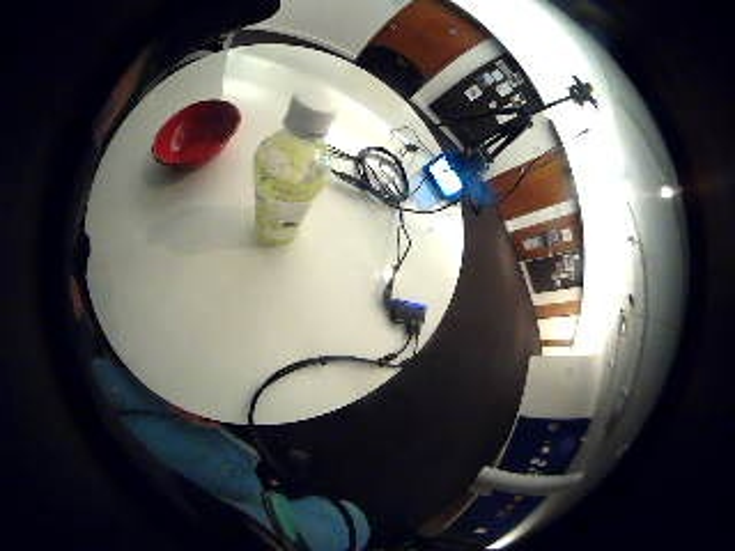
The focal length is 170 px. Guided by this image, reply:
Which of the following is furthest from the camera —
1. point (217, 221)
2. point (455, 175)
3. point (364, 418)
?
point (364, 418)

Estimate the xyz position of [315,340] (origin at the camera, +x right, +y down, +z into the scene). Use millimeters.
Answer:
(-87, 115, 243)

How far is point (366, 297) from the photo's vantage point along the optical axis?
0.309m

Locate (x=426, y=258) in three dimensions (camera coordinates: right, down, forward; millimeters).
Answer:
(132, -18, 420)

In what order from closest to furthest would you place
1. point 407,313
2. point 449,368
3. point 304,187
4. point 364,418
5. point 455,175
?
point 304,187 → point 407,313 → point 455,175 → point 364,418 → point 449,368

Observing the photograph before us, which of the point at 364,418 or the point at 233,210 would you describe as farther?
the point at 364,418

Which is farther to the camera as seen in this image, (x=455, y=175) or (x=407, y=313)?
(x=455, y=175)

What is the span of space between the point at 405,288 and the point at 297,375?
260 millimetres

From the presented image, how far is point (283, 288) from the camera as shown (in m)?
0.234

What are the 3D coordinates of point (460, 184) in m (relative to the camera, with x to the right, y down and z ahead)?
(0.263, -0.243, 0.458)

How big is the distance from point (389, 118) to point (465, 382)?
1.744 meters

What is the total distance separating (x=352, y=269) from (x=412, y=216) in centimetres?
22.5

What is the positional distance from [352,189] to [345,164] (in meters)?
0.066

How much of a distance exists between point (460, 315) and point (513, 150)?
3.511 metres

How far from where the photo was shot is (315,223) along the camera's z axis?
283 millimetres

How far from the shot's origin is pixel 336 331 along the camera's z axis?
26.5cm

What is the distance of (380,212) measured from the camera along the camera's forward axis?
0.370 metres

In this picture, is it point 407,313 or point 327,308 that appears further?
point 407,313

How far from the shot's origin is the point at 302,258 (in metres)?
0.259

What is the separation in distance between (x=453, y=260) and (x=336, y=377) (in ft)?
1.417

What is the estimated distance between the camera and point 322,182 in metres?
0.134

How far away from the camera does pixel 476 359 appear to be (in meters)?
1.356

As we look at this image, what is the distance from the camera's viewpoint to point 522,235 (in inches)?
131.80
